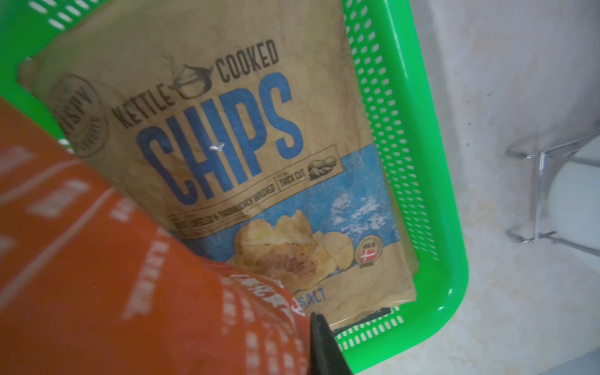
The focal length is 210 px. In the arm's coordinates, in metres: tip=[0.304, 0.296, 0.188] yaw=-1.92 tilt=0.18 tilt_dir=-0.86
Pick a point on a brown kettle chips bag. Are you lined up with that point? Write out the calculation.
Brown kettle chips bag: pixel (227, 130)
Spot straight below the gripper: (288, 232)
Gap right in the image ~ -0.042 m
Gap up in the image ~ 0.076 m
Image right, in the arm's axes = (cos(yaw), sin(yaw)) = (cos(-1.92), sin(-1.92)) = (-0.342, -0.940)
Image up, in the arm's axes = (-sin(yaw), cos(yaw)) = (0.940, -0.342)
Move = gap right * image right + gap up * image up = -0.042 * (-0.342, -0.940) + 0.076 * (0.940, -0.342) = (0.086, 0.013) m
Target = tip + move = (0.304, 0.296) + (0.086, 0.013) = (0.390, 0.309) m
Length of the move = sqrt(0.086**2 + 0.013**2) = 0.087 m
Lined up (within 0.02 m)? 0.087 >= 0.02, so no
